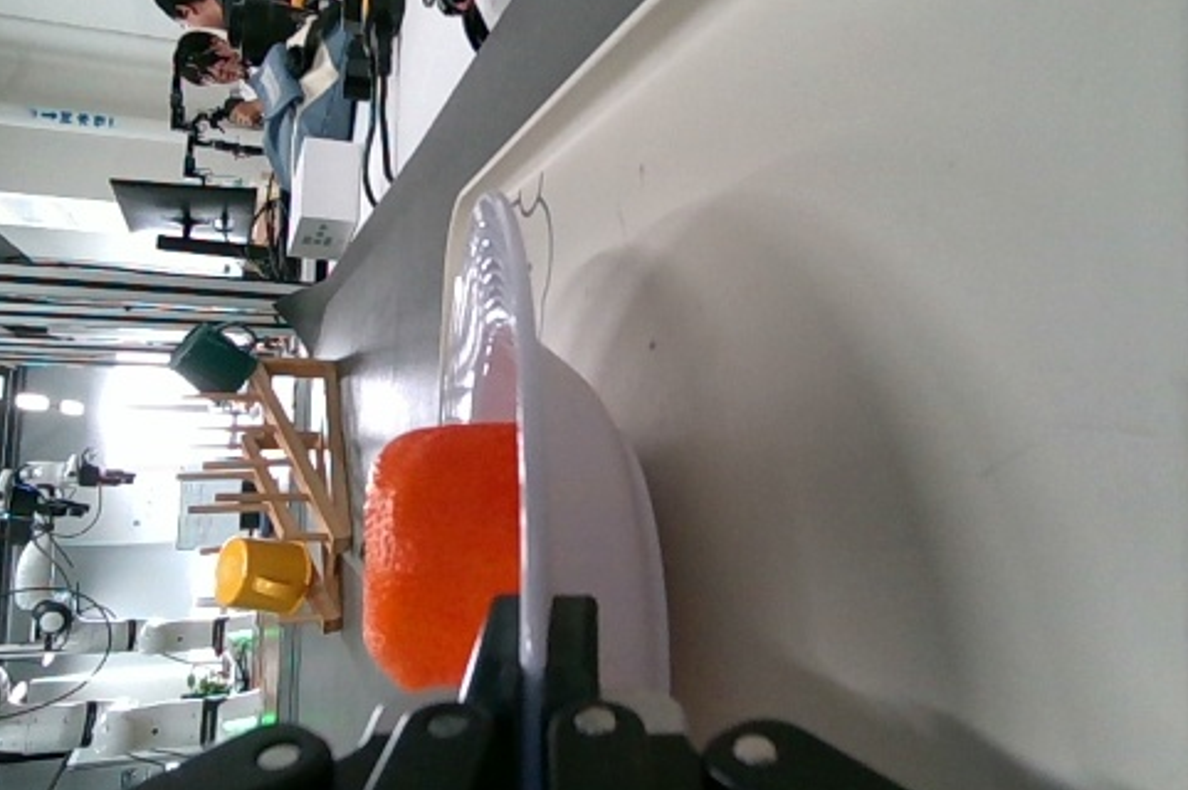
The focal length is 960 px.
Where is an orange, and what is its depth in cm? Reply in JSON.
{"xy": [445, 485], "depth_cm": 19.0}
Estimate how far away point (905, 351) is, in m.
0.152
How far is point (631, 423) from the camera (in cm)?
25.7
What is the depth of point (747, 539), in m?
0.195
